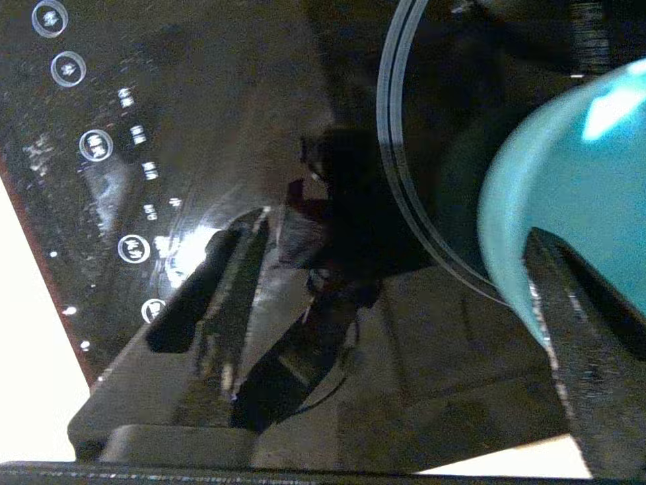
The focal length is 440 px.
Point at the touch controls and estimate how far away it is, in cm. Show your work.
Position in the image: (95, 145)
Endpoints: (79, 145), (113, 145)
Size in the image = 113 - 79 = 34 px
Physical size ≈ 1.4 cm
Distance from the camera = focal length · physical size / size in the image = 440 · 1.4 / 34 = 18.1 cm
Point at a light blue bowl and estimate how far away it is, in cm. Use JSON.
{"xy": [638, 203], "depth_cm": 18.7}
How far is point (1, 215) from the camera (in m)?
0.190
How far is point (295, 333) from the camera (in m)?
0.205
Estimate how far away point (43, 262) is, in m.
0.193
